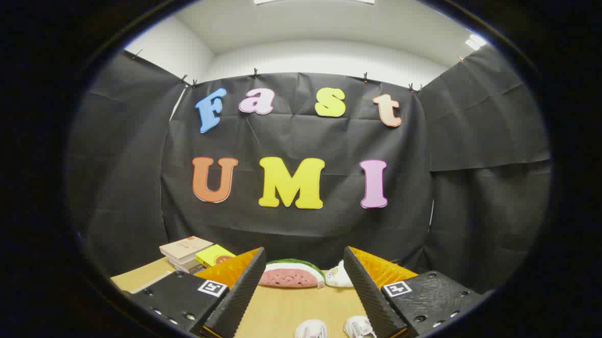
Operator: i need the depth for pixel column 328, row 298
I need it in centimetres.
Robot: 43.8 centimetres.
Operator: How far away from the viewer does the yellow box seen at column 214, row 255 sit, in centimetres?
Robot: 58.1 centimetres.
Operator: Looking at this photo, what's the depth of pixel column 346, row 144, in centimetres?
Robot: 91.4 centimetres.
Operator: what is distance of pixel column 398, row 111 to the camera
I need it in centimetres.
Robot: 93.5 centimetres.
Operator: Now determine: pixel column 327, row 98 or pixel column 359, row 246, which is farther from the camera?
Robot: Pixel column 327, row 98.
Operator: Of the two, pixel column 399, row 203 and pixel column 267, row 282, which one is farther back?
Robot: Pixel column 399, row 203.
